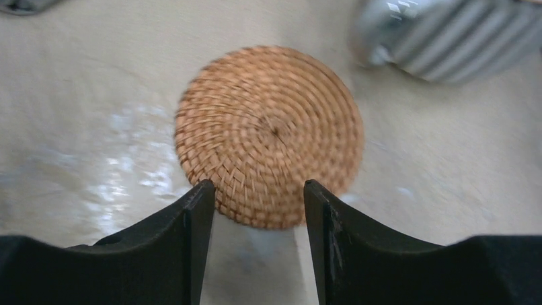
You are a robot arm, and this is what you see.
Do we move right or left to line up with the mug?
=> Right.
find the forward offset of the wicker coaster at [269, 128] from the fingertips along the approach axis
=> 3.6 centimeters.
Give me the range from the camera to the mug.
=> 13.2 centimeters.
sideways offset the wicker coaster vs gripper
=> Right 0.6 centimeters.
